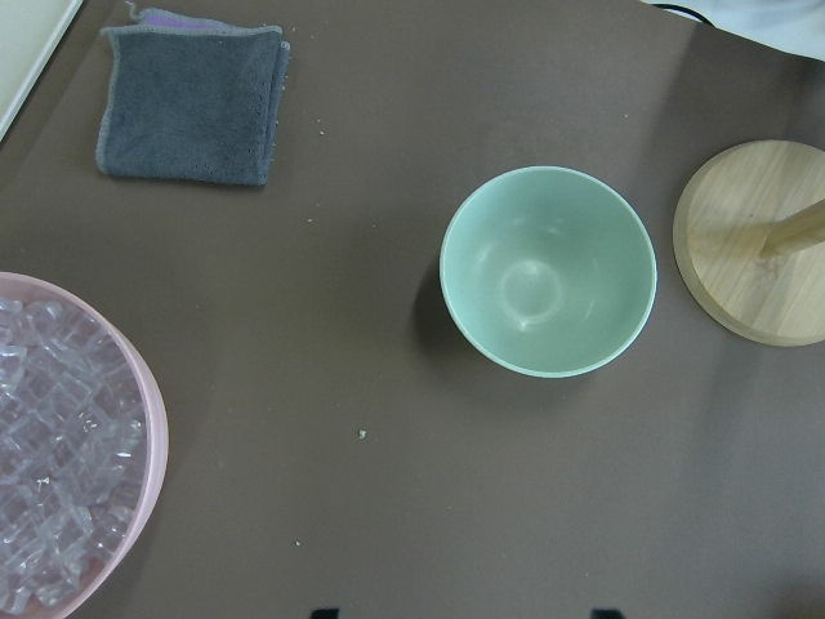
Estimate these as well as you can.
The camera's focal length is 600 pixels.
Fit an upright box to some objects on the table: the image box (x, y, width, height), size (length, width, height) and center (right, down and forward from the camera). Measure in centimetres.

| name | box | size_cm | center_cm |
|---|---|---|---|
| mint green bowl | [440, 166, 216, 212] | [13.1, 12.8, 5.5] | [8.5, -2.1, 39.7] |
| gray cloth | [97, 9, 193, 177] | [13.1, 12.7, 1.7] | [-16.3, -15.6, 43.8] |

